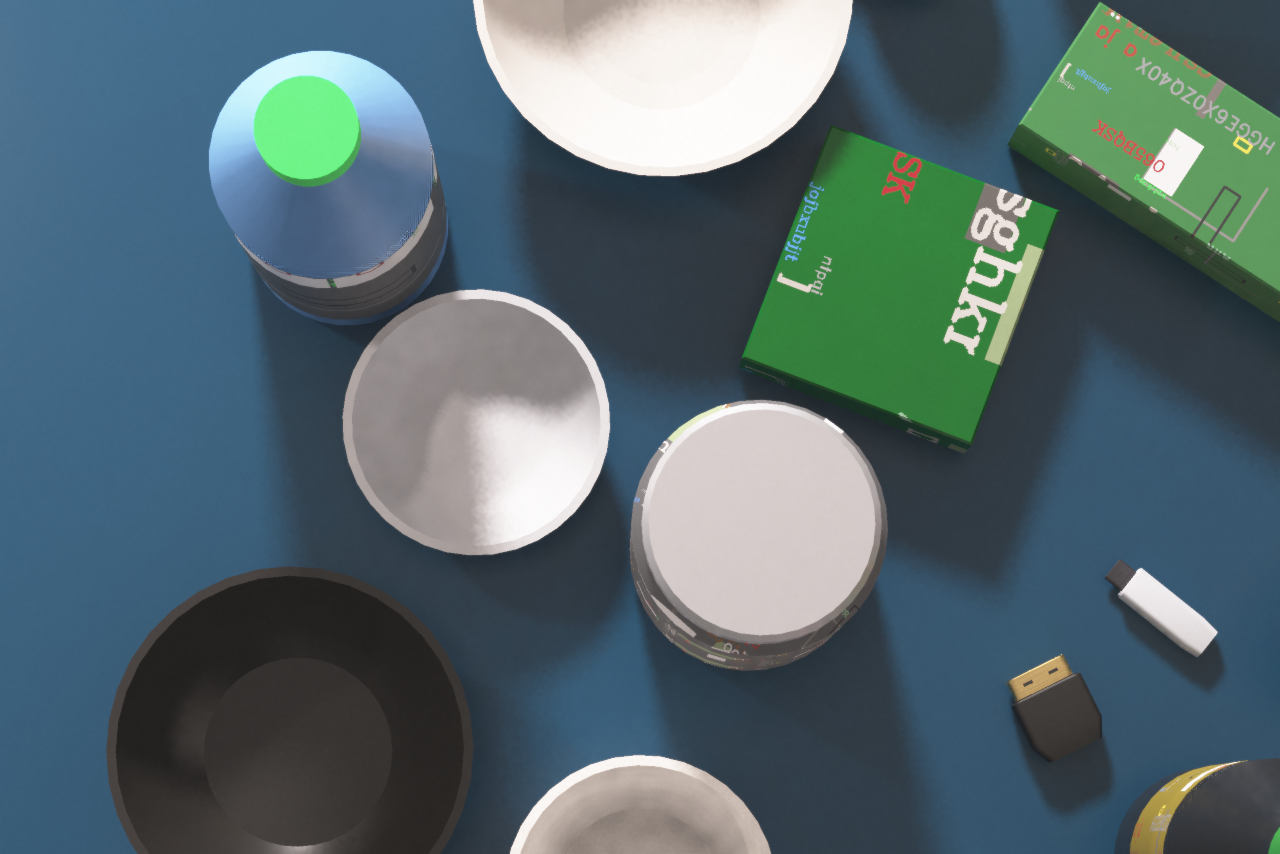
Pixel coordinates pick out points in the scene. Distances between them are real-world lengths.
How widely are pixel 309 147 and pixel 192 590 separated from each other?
22.0cm

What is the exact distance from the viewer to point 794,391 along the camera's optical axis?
1.307 m

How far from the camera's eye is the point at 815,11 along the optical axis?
129.8cm

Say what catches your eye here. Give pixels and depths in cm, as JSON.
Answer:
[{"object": "bowl", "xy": [290, 724], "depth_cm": 129.1}, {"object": "jar", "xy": [756, 534], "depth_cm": 117.6}]

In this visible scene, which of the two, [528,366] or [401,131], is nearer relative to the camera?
[401,131]

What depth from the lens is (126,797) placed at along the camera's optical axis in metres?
1.258

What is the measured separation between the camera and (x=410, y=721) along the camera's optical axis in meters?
1.285

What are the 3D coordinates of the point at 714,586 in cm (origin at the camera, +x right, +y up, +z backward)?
(2.2, -4.7, -117.5)

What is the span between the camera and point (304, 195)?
1155 millimetres

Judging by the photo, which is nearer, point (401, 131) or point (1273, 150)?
point (401, 131)

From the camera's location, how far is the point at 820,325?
1281mm

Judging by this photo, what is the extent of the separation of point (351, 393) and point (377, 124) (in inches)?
5.58

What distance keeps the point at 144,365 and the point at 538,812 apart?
0.213 metres

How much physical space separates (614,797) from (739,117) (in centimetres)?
22.6

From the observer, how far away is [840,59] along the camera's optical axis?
1319 mm

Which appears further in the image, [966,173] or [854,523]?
[966,173]

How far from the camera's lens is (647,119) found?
51.52 inches

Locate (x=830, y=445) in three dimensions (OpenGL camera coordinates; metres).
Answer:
(0.056, -0.005, -1.179)
